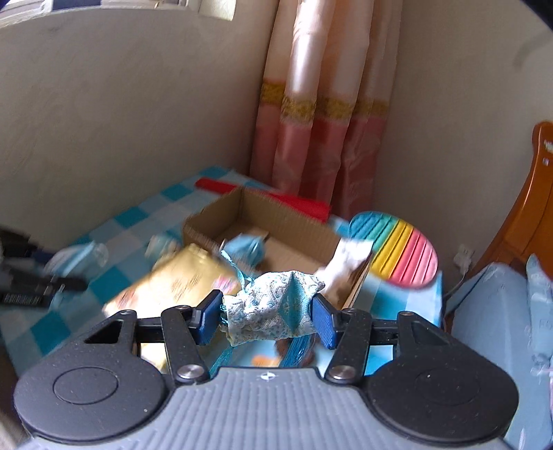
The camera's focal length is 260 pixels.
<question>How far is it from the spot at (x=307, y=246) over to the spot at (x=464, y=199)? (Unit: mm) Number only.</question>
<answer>920</answer>
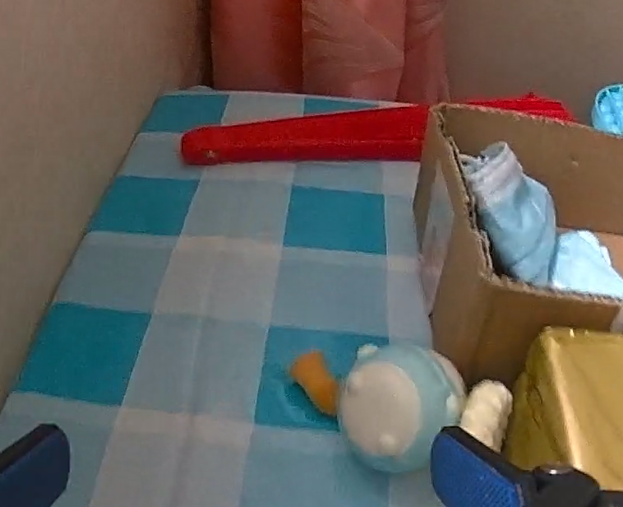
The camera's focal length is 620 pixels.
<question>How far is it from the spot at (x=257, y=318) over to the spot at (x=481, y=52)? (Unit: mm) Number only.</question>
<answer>970</answer>
